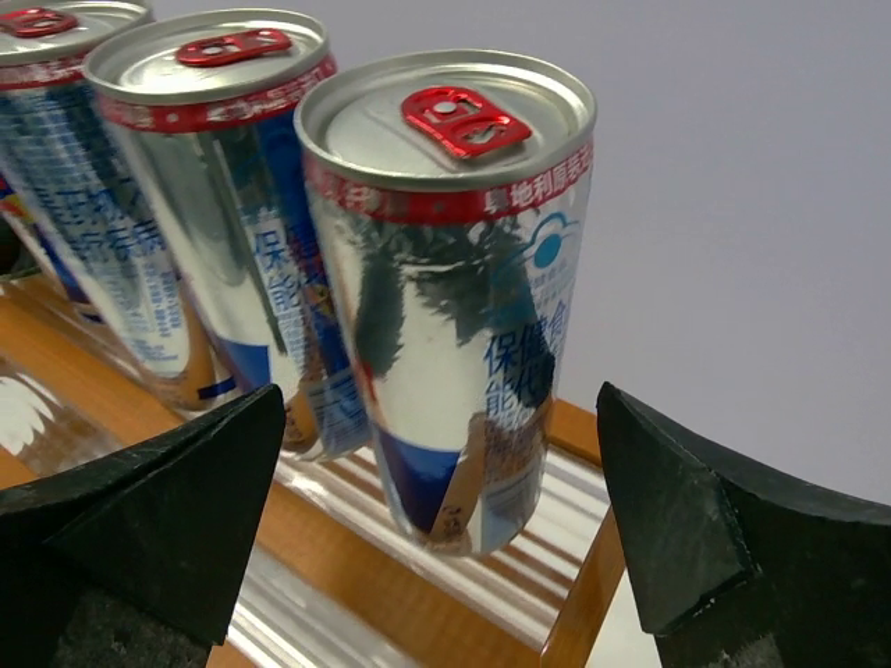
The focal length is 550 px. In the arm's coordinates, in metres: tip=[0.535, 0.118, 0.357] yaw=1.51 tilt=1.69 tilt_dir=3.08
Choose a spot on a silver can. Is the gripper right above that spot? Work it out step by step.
Silver can: pixel (63, 166)
Spot straight below the gripper: (437, 399)
Gap right in the picture ≈ -0.095 m
Gap up in the picture ≈ 0.031 m
Picture right, in the arm's axes = (cos(yaw), sin(yaw)) = (cos(1.51), sin(1.51)) = (0.061, 0.998)
Picture up, in the arm's axes = (-sin(yaw), cos(yaw)) = (-0.998, 0.061)
Move = gap right × picture right + gap up × picture up = -0.095 × (0.061, 0.998) + 0.031 × (-0.998, 0.061) = (-0.037, -0.093) m
New position = tip + move = (0.535, 0.118) + (-0.037, -0.093) = (0.498, 0.025) m
Distance to move = √((-0.037)² + (-0.093)²) = 0.100 m
Lined up (within 0.02 m)? 0.100 ≥ 0.02, so no
